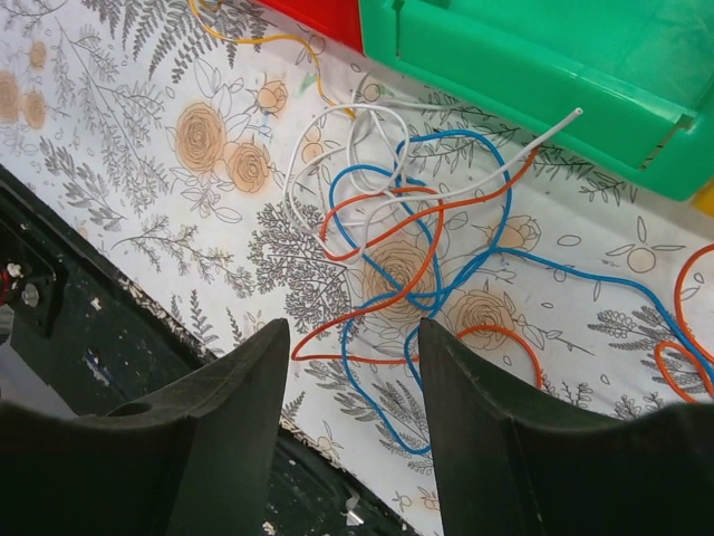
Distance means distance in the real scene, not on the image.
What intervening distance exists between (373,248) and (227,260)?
0.315 ft

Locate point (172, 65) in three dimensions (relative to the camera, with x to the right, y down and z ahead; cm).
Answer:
(-10.9, -12.2, 25.6)

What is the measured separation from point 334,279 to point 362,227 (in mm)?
31

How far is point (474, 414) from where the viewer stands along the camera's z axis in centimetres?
7.8

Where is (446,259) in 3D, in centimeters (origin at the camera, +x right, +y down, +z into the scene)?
(4.0, -0.6, 19.6)

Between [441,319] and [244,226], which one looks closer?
[441,319]

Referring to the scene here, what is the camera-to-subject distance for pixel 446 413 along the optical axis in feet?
0.336

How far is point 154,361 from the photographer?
309 mm

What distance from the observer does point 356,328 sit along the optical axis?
222 mm

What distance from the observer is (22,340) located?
0.388m

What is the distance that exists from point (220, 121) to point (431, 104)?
0.124 m

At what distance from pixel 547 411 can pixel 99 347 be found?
0.353 metres

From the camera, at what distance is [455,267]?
19.4cm

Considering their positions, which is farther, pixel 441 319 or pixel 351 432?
pixel 351 432

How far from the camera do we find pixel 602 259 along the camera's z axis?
16.7 cm

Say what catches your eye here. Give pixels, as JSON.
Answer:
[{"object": "cables", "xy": [422, 268]}]

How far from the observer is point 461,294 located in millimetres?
195

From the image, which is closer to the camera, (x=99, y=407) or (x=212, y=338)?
(x=212, y=338)
